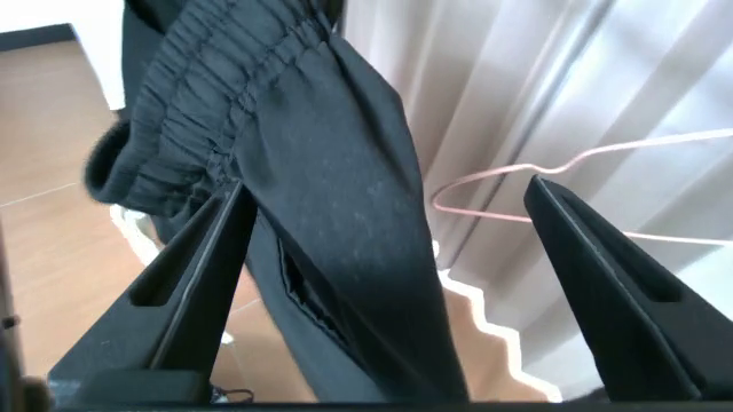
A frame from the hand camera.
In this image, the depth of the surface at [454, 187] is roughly 116.8 centimeters.
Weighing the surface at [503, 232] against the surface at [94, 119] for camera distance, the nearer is the surface at [503, 232].
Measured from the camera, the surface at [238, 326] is 120.7 centimeters away.
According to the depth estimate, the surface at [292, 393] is 112.4 centimeters from the camera.
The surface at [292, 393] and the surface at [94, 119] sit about 148.5 centimeters from each other.
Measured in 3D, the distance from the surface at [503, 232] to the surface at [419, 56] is 55.5 centimeters.
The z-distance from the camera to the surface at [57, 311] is 114.8 centimeters.
